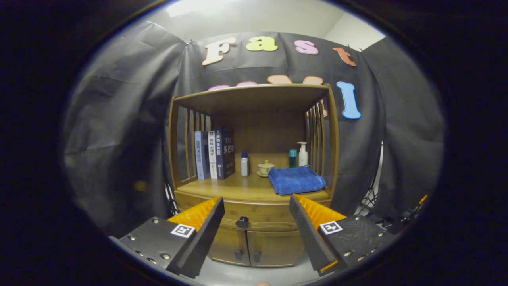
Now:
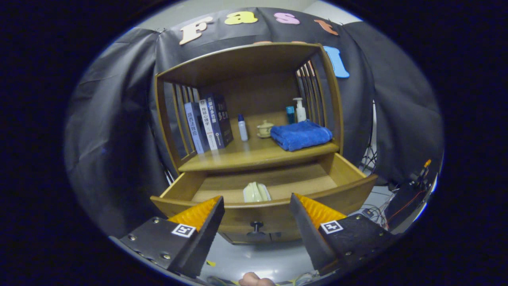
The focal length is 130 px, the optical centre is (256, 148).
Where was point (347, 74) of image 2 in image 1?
[358, 114]
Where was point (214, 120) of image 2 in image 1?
[219, 153]
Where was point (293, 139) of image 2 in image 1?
[285, 185]
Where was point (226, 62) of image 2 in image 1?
[238, 99]
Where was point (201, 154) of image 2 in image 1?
[201, 180]
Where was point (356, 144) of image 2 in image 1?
[356, 188]
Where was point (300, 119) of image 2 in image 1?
[300, 163]
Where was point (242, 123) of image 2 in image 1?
[244, 159]
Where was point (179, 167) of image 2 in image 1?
[178, 187]
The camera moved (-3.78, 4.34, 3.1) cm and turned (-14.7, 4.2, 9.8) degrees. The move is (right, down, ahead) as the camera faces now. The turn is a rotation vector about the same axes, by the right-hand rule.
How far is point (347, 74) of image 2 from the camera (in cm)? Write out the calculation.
Match in image 1: (358, 114)
Lens distortion: too large to triangulate
Estimated depth ≈ 56.7 cm
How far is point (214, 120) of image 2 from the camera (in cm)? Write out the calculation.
Match in image 1: (219, 153)
Lens distortion: too large to triangulate
Estimated depth ≈ 50.6 cm
